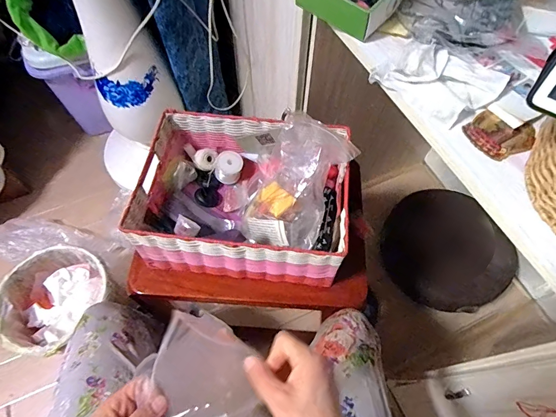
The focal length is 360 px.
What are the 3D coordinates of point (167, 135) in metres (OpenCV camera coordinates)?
(-0.211, -0.140, 0.685)

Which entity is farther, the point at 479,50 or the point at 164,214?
the point at 164,214

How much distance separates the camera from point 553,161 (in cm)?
35.2

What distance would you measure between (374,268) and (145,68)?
91.4 cm

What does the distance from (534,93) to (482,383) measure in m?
0.449

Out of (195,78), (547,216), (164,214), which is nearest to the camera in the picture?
(547,216)

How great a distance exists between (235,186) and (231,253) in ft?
0.611

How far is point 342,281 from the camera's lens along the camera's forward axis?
0.669 metres

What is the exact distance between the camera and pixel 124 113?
3.437 feet

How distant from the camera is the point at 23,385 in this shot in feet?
3.357

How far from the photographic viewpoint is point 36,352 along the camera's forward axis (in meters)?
0.781

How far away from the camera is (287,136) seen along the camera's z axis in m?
0.645

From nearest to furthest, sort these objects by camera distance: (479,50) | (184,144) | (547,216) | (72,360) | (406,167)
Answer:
(547,216) → (479,50) → (72,360) → (184,144) → (406,167)

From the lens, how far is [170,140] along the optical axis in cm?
68.9

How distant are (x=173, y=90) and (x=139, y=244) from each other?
634 millimetres

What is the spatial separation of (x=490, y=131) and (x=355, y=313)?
33.9cm

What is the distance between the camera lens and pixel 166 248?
57.7 centimetres

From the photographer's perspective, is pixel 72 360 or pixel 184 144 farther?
pixel 184 144

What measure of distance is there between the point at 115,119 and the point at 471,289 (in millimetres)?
1177

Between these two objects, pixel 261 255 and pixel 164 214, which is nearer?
pixel 261 255

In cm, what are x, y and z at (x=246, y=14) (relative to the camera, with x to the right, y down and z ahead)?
(-8.0, -49.4, 91.1)

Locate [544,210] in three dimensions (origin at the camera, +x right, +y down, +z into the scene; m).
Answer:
(0.268, 0.002, 0.361)

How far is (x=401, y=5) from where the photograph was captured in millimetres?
519
